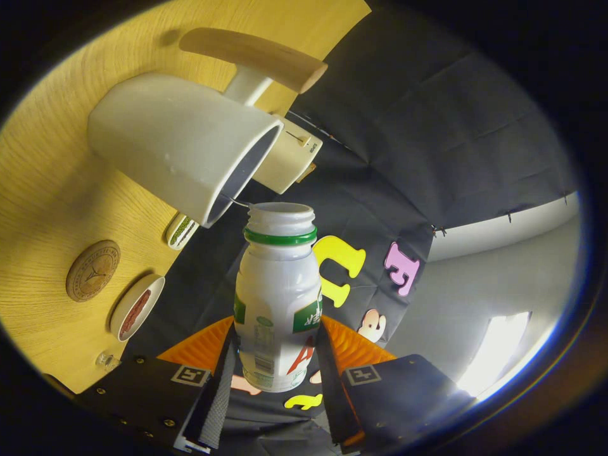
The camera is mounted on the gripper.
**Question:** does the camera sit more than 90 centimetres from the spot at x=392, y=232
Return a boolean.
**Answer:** true

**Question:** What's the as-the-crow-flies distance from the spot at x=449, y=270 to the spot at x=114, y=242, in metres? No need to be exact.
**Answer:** 2.01 metres

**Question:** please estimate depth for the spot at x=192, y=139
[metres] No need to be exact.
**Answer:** 0.06 metres

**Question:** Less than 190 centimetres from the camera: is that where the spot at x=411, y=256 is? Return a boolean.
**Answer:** true

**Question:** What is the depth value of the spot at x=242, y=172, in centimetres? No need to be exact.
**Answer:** 13 centimetres

